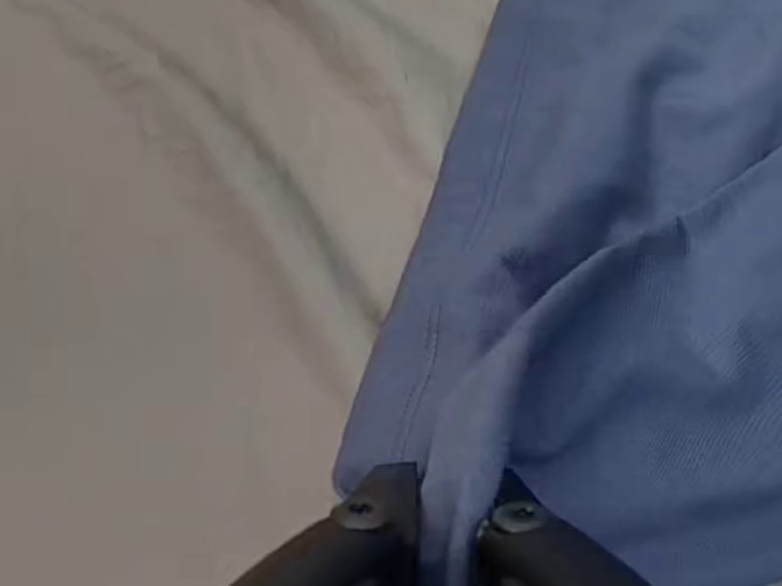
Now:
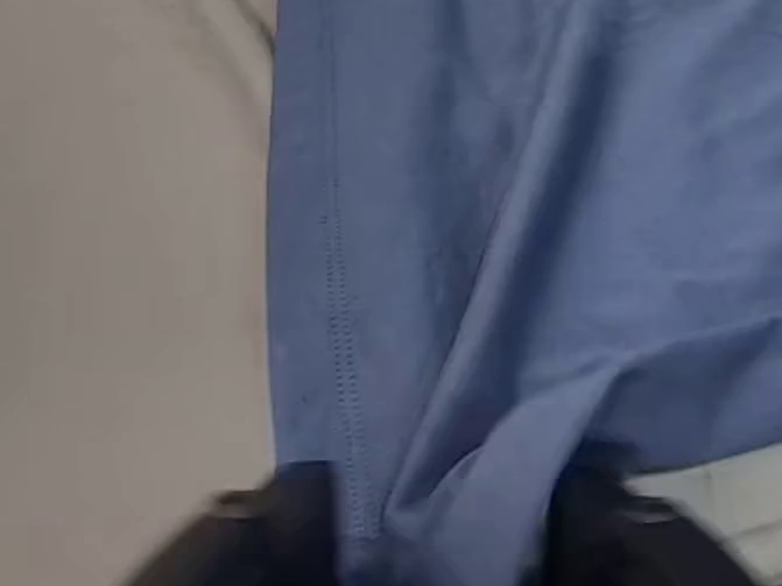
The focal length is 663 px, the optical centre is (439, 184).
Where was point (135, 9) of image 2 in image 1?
[139, 153]
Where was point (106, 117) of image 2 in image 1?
[117, 298]
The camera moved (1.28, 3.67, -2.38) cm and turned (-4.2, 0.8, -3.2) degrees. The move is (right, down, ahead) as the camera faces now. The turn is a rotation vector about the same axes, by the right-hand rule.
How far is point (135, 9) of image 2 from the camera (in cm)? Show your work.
Same point in image 1: (139, 153)
Lens distortion: too large to triangulate
Depth ≈ 24.1 cm
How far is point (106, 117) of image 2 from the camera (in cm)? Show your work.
Same point in image 1: (117, 298)
Lens distortion: too large to triangulate
Depth ≈ 19.9 cm
